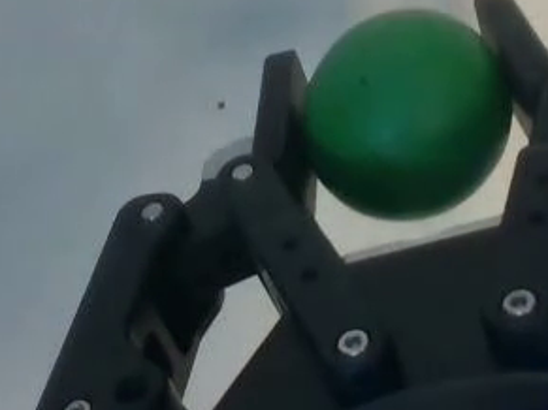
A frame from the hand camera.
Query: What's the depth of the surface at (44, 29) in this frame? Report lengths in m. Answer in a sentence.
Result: The surface at (44, 29) sits 0.308 m from the camera.
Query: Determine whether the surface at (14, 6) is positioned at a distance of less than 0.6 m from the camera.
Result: yes
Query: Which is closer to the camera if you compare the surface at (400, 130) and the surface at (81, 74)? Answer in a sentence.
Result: Of the surface at (400, 130) and the surface at (81, 74), the camera is closer to the surface at (400, 130).
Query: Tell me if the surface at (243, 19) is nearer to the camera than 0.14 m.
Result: no
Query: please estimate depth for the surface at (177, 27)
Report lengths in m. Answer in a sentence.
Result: The estimated depth of the surface at (177, 27) from the camera is 0.308 m.
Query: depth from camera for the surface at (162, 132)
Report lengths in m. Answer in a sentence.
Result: The surface at (162, 132) appears at a camera distance of 0.332 m.
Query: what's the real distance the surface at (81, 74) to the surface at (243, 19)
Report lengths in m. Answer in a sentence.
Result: The actual distance between the surface at (81, 74) and the surface at (243, 19) is close to 0.049 m.
